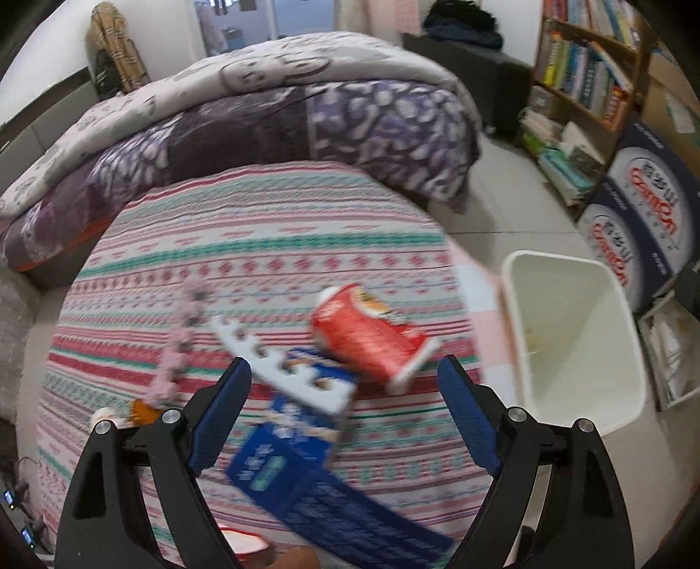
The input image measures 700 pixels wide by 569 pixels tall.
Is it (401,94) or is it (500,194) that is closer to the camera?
(401,94)

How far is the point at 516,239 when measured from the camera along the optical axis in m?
0.630

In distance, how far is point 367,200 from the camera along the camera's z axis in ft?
1.071

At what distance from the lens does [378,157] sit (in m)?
0.398

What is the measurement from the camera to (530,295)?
1.037ft

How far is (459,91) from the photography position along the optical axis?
38.8 cm

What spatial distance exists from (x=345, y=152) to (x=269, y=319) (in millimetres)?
301

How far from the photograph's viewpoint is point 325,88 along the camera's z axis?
1.160ft

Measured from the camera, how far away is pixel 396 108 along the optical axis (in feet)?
1.167

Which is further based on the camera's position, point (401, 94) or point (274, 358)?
point (401, 94)

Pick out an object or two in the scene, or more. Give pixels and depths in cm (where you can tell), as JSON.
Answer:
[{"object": "striped bedspread", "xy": [263, 263], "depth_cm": 27.1}, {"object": "pink bead string", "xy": [180, 346]}, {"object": "white bin", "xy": [573, 346], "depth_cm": 32.6}, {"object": "red-rimmed cup", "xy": [245, 541]}, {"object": "torn blue carton", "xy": [298, 451], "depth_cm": 13.6}, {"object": "red crisp tube", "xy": [368, 335], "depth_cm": 18.3}]

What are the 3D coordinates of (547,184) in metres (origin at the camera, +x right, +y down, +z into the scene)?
(0.794, -0.416, 0.774)

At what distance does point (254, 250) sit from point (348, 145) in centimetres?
24.1

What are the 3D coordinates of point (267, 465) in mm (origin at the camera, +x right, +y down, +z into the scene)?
(-47, 105, 133)

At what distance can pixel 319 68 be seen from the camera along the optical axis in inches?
14.05

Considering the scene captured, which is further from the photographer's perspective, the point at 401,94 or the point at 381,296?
the point at 401,94

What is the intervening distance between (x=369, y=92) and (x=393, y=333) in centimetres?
39.0

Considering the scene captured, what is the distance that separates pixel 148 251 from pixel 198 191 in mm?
130
